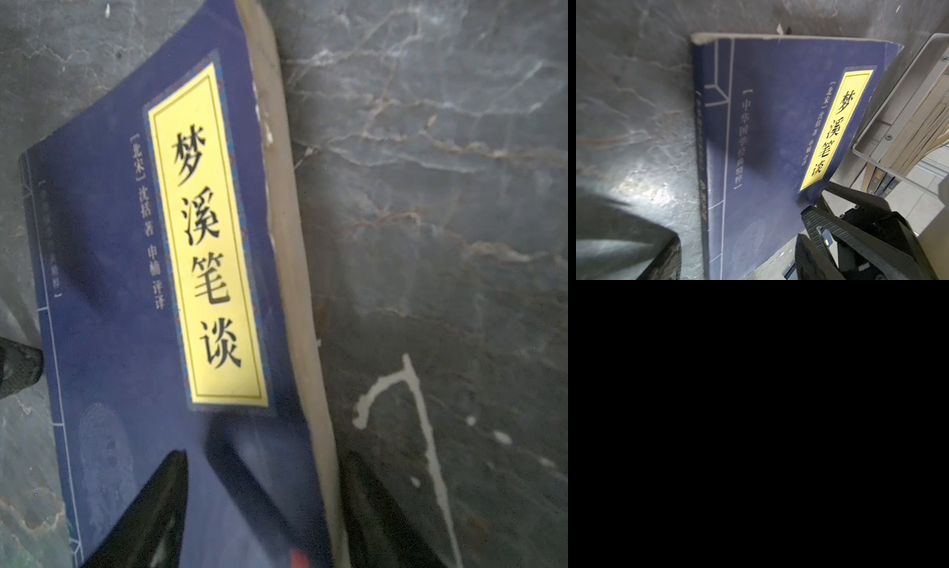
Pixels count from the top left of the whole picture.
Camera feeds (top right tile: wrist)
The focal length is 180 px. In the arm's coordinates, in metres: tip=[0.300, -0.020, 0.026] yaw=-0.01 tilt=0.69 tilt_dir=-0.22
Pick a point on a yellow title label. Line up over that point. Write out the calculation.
Yellow title label: pixel (837, 129)
Where the gripper would land: (721, 228)
Gap right in the image ≈ 0.097 m
Gap up in the image ≈ 0.032 m
Image right, in the arm's axes = (cos(yaw), sin(yaw)) = (cos(-0.01), sin(-0.01)) = (1.000, -0.010)
Image up, in the arm's axes = (-sin(yaw), cos(yaw)) = (0.010, 1.000)
Move = gap right × image right + gap up × image up = 0.097 × (1.000, -0.010) + 0.032 × (0.010, 1.000) = (0.097, 0.031) m
Goal = tip + move = (0.300, -0.020) + (0.097, 0.031) = (0.397, 0.011) m
Length of the move = √(0.097² + 0.031²) = 0.102 m
Lined up already (within 0.02 m)? 0.102 ≥ 0.02, so no
